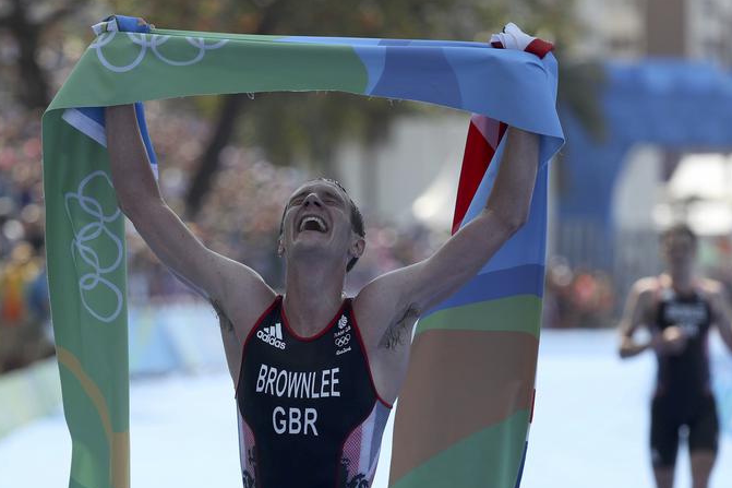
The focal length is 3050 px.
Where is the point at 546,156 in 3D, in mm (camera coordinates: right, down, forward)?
(597, -289, 10093)

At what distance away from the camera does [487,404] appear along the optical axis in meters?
10.8

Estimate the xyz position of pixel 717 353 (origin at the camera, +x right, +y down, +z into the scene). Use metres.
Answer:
(5.04, 1.56, 43.68)

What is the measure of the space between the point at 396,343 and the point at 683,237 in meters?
7.65

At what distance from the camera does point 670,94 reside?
78995 millimetres

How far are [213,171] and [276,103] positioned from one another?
10.3 m

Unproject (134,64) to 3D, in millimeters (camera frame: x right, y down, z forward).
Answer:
(-764, -591, 10056)

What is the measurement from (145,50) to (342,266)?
3.53 ft

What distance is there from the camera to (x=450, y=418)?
10913 millimetres

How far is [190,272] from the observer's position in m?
9.73

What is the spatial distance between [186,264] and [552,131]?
1.25 m

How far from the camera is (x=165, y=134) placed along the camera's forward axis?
5804cm

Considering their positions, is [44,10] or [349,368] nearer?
[349,368]

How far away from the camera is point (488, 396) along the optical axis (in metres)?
10.9

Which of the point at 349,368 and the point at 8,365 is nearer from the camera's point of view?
the point at 349,368

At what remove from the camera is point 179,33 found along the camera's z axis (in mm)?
10423

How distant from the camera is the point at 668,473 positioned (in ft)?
56.1

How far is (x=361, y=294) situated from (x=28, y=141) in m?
34.8

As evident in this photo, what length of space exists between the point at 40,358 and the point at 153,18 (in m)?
18.0

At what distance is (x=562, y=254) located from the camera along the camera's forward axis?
70.7 m

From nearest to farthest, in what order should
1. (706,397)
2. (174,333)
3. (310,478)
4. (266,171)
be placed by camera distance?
1. (310,478)
2. (706,397)
3. (174,333)
4. (266,171)

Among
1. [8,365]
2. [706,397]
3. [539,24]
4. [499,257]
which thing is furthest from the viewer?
[539,24]

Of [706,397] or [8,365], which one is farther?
[8,365]
